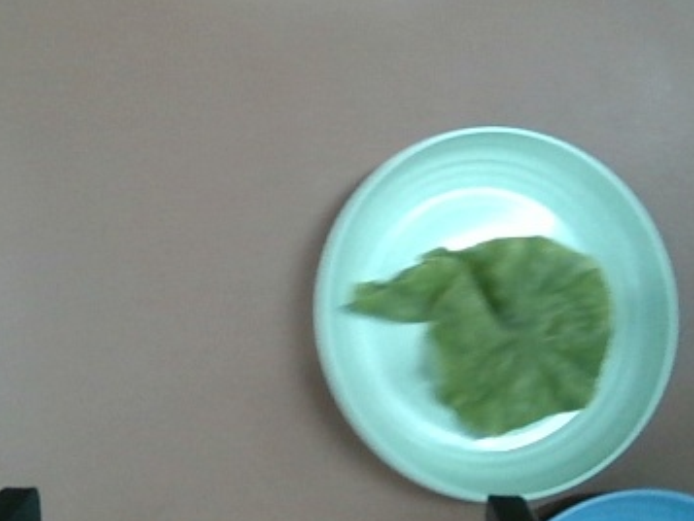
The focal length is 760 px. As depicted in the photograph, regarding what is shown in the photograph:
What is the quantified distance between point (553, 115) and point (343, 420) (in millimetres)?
214

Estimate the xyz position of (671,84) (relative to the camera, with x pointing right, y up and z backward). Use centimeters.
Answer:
(19.6, 10.7, -46.1)

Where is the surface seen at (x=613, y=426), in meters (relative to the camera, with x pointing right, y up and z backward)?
(0.144, -0.090, -0.417)

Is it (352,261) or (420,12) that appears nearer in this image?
(352,261)

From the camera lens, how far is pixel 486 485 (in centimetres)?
39.8

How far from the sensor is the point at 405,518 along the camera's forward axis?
0.409 m

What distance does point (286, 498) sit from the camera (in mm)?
399

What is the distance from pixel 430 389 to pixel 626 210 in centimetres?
14.7

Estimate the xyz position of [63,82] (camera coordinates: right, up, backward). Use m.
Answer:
(-0.153, 0.096, -0.395)

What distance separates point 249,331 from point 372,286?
70 mm

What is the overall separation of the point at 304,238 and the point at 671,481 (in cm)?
25.1

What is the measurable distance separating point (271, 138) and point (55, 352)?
161 millimetres

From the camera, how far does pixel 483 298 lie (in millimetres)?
403

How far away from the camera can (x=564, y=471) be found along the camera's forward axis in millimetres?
409

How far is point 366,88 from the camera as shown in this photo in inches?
16.78

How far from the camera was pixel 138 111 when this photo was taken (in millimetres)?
402

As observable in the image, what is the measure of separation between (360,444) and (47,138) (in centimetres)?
23.4

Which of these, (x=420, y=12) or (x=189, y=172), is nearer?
(x=189, y=172)

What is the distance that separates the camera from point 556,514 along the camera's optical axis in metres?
0.425

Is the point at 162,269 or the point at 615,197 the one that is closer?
the point at 162,269

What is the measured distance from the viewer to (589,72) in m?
0.452
